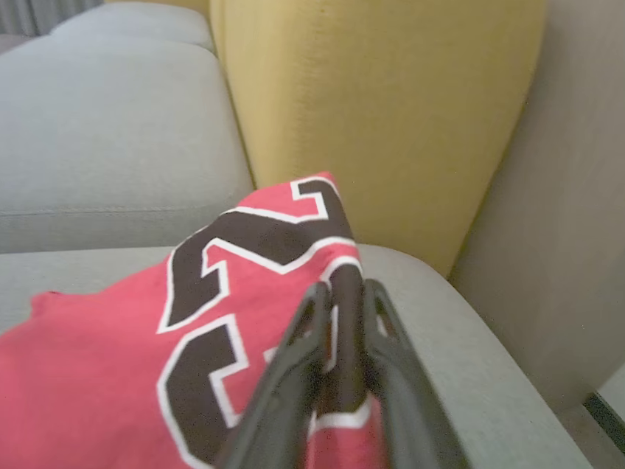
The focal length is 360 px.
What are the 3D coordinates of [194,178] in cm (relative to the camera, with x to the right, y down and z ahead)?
(-15.7, -7.4, 51.1)

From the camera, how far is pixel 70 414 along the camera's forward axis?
0.140 metres

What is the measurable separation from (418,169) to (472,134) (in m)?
0.077

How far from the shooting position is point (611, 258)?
0.373m

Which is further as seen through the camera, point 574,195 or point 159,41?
point 159,41

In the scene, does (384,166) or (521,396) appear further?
(384,166)

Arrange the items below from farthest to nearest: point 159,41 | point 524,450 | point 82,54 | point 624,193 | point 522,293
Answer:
point 159,41 → point 82,54 → point 522,293 → point 624,193 → point 524,450

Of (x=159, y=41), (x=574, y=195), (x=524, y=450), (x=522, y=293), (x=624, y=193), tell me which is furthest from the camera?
(x=159, y=41)

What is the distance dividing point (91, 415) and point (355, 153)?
0.349 metres

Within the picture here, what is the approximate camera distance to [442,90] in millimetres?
398

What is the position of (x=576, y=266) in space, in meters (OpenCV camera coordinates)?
(0.318, 0.038, 0.411)

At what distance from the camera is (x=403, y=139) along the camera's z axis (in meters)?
0.418

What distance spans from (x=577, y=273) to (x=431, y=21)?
12.95 inches

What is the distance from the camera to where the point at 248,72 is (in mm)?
662

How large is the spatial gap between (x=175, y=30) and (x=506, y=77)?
4.804 ft

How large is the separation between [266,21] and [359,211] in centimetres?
27.2

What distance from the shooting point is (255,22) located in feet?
1.886

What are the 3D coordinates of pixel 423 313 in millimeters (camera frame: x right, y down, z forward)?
(99, 71, 316)

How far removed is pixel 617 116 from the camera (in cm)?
35.9

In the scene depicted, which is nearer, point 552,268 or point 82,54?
point 552,268

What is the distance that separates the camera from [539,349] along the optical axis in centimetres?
47.1

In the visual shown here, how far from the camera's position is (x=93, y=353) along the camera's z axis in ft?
0.523

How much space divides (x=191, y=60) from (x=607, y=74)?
101.5 centimetres
